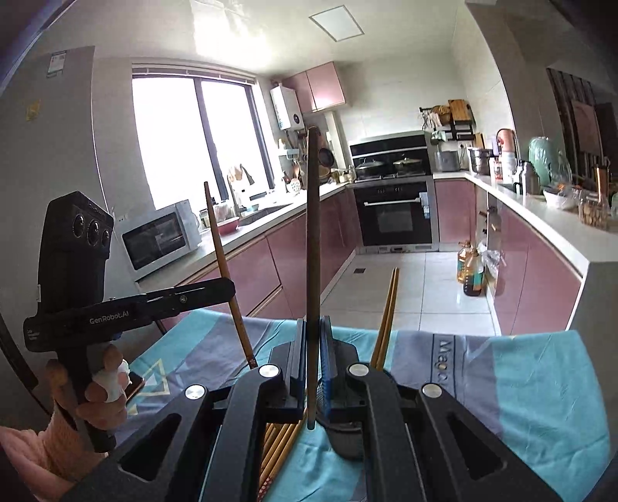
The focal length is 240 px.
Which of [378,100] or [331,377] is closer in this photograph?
[331,377]

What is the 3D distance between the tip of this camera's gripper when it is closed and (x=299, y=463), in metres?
0.223

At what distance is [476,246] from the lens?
1.717 meters

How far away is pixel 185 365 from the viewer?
1.413 feet

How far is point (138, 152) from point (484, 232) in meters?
2.348

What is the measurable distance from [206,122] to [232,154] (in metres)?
0.407

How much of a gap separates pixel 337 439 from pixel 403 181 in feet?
7.362

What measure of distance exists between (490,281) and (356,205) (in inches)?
58.92

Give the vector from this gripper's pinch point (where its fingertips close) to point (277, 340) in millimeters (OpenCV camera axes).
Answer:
(-67, 106, 324)

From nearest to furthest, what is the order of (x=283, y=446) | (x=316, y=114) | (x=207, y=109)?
(x=283, y=446) < (x=207, y=109) < (x=316, y=114)

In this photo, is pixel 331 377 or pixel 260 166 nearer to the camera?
pixel 331 377

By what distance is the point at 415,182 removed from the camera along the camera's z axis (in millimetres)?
1969

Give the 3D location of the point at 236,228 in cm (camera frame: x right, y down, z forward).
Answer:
(-42.3, -22.8, 130.5)

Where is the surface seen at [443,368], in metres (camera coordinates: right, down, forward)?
(0.196, 0.149, 0.289)

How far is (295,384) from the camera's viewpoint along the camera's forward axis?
0.242ft

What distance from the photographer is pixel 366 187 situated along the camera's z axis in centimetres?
221.5

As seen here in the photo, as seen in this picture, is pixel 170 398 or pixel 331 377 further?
pixel 170 398

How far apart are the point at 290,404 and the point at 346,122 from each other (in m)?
3.009

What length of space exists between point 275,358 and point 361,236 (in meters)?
2.488

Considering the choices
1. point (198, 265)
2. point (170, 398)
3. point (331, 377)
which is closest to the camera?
point (331, 377)

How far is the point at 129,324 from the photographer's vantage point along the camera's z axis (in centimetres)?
9.2

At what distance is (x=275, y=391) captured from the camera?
72 mm

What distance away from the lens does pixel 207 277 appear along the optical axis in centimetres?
92.1

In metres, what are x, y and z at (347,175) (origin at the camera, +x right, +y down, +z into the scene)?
(0.419, -1.055, 2.547)

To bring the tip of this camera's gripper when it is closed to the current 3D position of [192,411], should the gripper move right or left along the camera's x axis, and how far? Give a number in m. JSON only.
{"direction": "left", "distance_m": 0.036}

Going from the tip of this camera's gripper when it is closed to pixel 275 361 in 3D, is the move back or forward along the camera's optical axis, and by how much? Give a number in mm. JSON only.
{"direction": "back", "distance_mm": 43}

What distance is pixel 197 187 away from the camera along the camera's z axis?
5.236 ft
